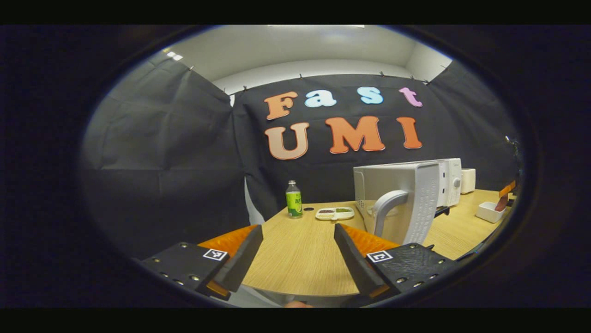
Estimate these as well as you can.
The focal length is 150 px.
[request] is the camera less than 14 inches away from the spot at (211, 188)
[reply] no
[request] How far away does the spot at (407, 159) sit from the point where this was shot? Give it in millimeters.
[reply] 750 millimeters
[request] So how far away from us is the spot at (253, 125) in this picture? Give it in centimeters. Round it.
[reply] 111 centimeters
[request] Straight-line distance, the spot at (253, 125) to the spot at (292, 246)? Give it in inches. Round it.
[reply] 41 inches
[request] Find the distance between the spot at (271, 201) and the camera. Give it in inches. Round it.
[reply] 42 inches
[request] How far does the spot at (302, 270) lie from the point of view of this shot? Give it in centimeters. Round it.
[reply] 24 centimeters
